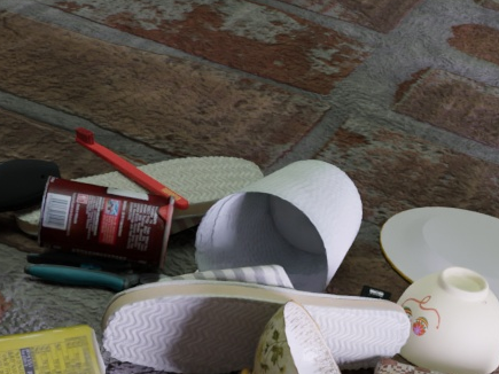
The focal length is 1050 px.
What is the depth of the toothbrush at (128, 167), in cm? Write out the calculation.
Opposite edges: (75, 131), (185, 209)
Real size parallel to the image plane: about 14.1 cm
Size in the image = sqrt((185 - 75)^2 + (209 - 131)^2) = 135 px
Distance from the camera = focal length * real size / size in the image = 1050 * 14.1 / 135 = 109.7 cm
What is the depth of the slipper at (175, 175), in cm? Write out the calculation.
Opposite edges: (16, 223), (263, 175)
Real size parallel to the image plane: about 26.4 cm
Size in the image = sqrt((263 - 16)^2 + (223 - 175)^2) = 252 px
Distance from the camera = focal length * real size / size in the image = 1050 * 26.4 / 252 = 110.0 cm
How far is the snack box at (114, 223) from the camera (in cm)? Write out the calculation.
Opposite edges: (40, 210), (169, 236)
Real size parallel to the image plane: about 12.7 cm
Size in the image = sqrt((169 - 40)^2 + (236 - 210)^2) = 132 px
Distance from the camera = focal length * real size / size in the image = 1050 * 12.7 / 132 = 101.0 cm
